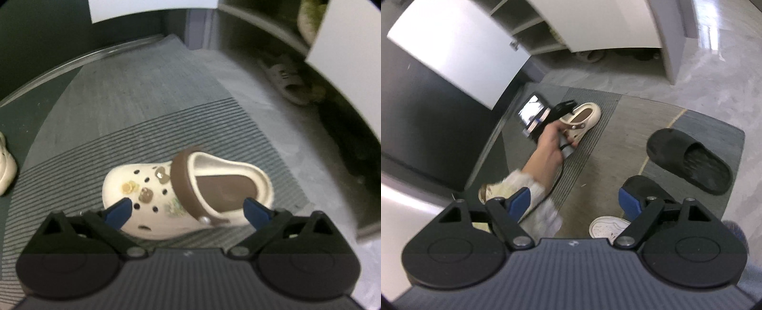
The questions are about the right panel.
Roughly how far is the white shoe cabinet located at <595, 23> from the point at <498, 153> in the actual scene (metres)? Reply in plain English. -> Approximately 0.841m.
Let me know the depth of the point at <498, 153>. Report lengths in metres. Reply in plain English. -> Looks like 0.972m.
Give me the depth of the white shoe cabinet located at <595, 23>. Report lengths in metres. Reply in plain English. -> Approximately 0.471m.
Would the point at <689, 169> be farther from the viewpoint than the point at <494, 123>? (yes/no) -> No.
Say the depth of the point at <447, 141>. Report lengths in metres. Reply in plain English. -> Somewhere near 0.905m.
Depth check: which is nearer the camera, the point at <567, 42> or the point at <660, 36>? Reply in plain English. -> The point at <660, 36>, by the look of it.
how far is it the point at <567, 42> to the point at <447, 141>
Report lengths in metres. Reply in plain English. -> roughly 0.903m
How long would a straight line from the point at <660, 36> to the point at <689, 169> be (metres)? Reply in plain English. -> Straight line: 0.396m.
